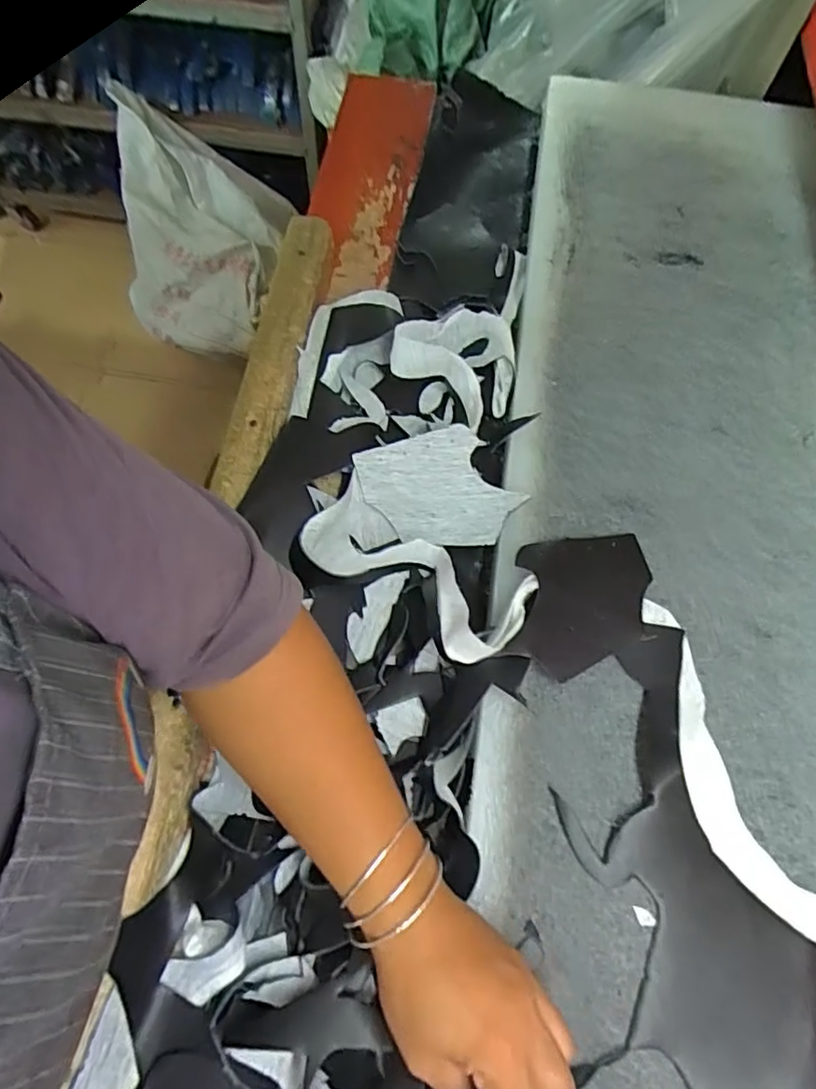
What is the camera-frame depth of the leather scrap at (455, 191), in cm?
65.9
